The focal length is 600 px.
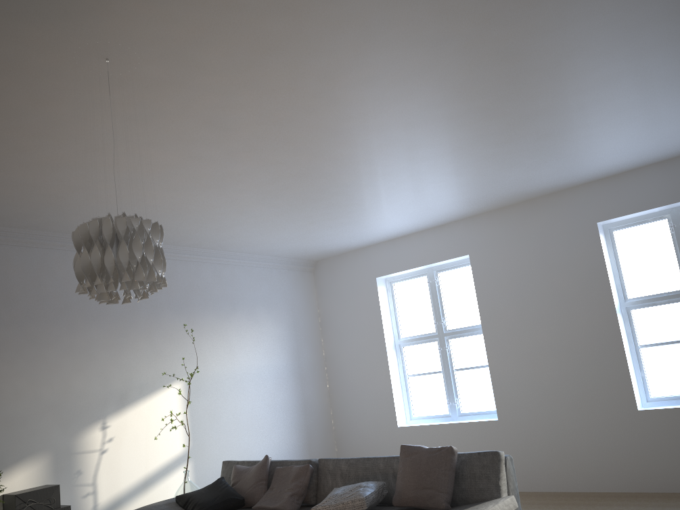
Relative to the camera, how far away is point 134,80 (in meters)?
2.81

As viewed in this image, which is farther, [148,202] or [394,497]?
[148,202]

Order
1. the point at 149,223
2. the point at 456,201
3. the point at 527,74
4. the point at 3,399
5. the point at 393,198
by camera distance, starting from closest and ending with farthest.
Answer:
the point at 149,223
the point at 527,74
the point at 3,399
the point at 393,198
the point at 456,201

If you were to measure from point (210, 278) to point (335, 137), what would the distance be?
117 inches

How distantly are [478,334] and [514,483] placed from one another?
110 inches

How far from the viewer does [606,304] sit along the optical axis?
5.48 meters

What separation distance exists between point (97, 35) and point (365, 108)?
1.51m

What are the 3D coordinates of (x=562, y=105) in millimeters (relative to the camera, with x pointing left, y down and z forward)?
(-1392, -935, 3773)

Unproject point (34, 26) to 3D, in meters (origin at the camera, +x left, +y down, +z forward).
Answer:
(1.18, -0.88, 2.32)

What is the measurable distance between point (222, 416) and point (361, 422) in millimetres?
1802

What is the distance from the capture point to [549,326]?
19.0ft

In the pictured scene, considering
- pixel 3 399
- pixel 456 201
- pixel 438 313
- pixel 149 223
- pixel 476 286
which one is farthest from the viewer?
pixel 438 313

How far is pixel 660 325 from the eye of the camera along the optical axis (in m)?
5.43

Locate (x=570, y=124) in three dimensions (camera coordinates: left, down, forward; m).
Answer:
(-1.57, -0.89, 4.11)

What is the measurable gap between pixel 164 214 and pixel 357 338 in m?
3.11

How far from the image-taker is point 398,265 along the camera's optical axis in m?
6.88

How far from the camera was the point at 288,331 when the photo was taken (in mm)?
7026

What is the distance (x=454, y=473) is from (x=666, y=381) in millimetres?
2758

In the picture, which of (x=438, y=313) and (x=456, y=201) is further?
(x=438, y=313)

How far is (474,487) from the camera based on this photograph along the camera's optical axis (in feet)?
12.0

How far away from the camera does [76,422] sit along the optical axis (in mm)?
4803

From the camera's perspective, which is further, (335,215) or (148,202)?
(335,215)

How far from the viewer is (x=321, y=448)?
702 centimetres
